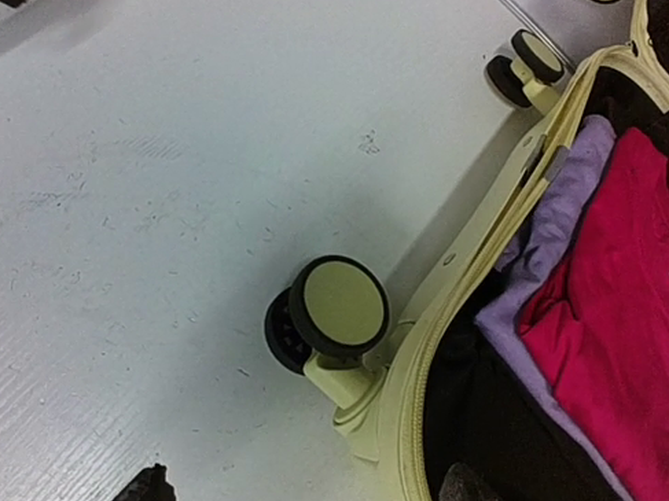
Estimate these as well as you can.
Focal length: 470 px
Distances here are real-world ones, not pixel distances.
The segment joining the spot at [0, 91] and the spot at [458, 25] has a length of 15.3 in.
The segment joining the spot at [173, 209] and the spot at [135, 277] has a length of 1.9 in.
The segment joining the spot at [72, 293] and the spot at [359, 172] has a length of 7.9 in.
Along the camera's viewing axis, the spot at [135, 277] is 10.1 in out.
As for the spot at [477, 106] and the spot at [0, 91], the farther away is the spot at [477, 106].
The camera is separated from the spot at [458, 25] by 15.8 in.
